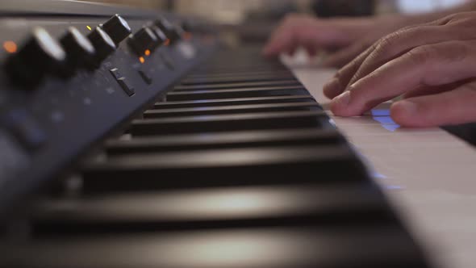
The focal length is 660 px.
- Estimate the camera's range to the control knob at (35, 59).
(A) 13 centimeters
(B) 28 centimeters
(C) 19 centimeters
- C
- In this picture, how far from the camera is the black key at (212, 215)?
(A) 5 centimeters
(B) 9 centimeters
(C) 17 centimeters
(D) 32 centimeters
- C
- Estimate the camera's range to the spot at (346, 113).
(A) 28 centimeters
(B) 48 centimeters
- A
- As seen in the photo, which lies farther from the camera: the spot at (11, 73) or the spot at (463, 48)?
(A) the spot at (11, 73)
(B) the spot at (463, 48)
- B
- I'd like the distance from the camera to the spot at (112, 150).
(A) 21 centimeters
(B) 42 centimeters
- A
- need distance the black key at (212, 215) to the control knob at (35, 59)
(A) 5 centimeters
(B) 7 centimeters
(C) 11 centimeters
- B
